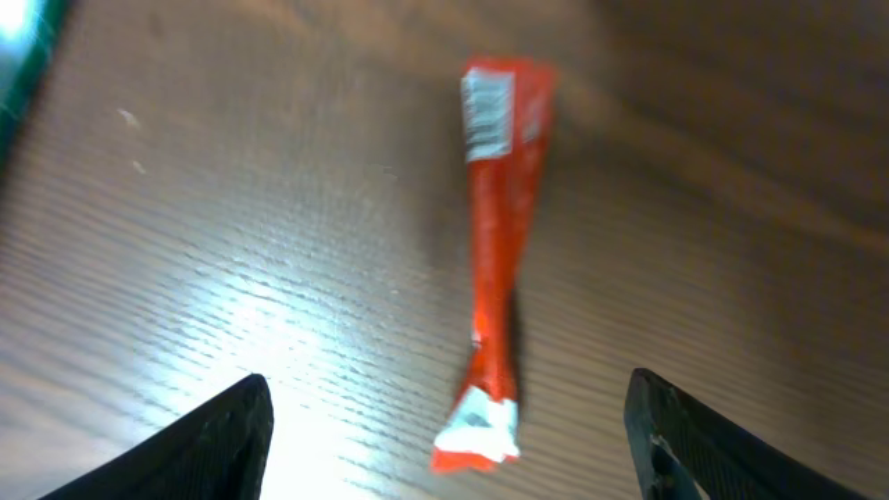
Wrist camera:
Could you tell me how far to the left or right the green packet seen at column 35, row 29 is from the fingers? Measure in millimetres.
left: 143
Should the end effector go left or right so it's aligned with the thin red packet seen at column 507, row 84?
right
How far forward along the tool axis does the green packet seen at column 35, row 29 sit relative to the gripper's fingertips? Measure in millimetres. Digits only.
102
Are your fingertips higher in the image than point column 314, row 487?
yes
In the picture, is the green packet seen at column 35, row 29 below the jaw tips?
no
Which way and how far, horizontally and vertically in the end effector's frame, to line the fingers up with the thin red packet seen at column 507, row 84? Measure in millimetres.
right: 25, then up: 57
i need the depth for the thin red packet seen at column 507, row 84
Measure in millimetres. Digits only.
172
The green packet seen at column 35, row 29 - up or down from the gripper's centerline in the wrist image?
up
